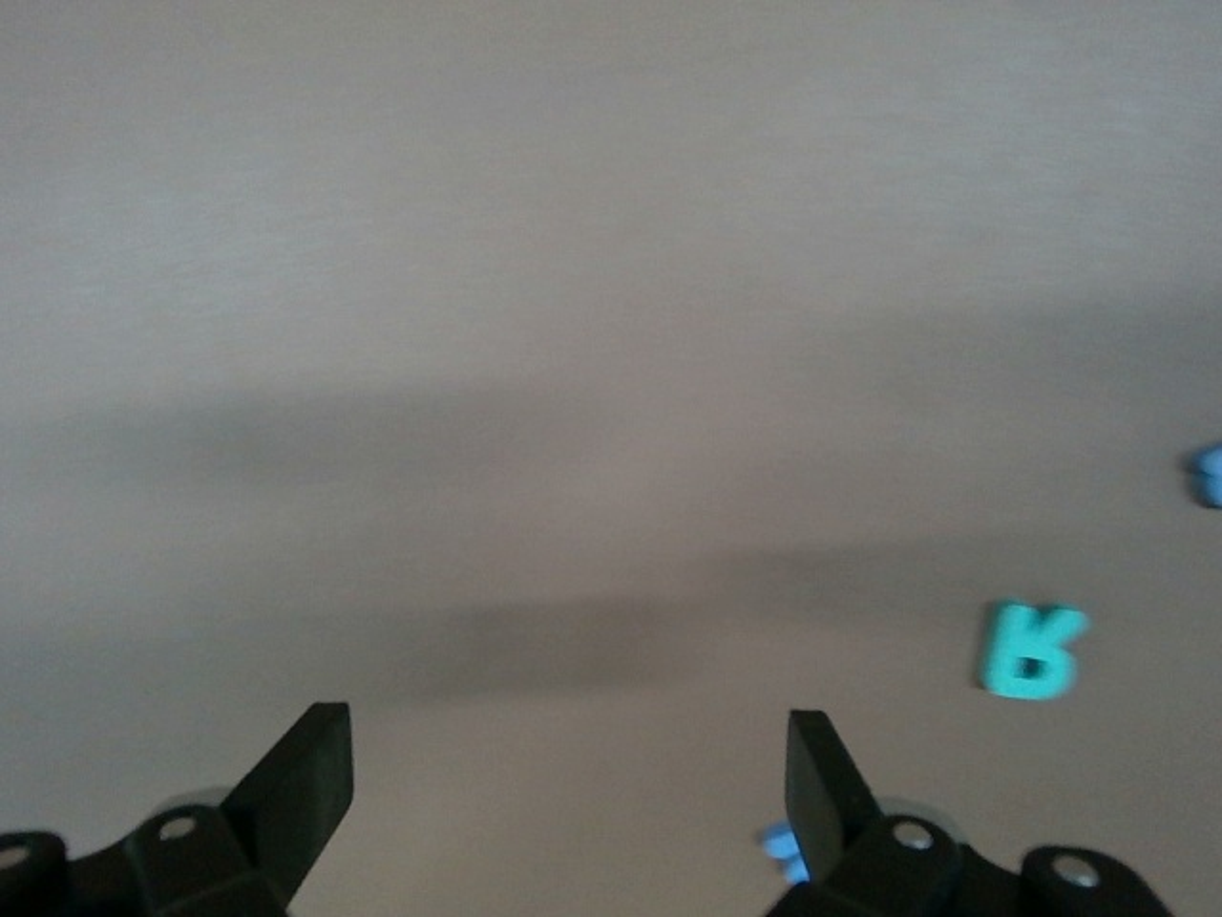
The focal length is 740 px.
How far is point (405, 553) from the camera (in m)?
0.264
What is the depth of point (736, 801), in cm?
27.8
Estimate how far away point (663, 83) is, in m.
0.224
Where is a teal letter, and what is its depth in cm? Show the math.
Location: (1032, 652)
Endpoints: (1023, 701), (1039, 606)
Size in the image = √((1039 − 1023)² + (701 − 606)²) = 96 px
True size ≈ 3.3 cm
Distance from the camera = focal length × true size ÷ size in the image = 740 × 3.3 ÷ 96 = 25.4 cm
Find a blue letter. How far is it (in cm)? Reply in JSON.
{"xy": [778, 845], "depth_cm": 27.4}
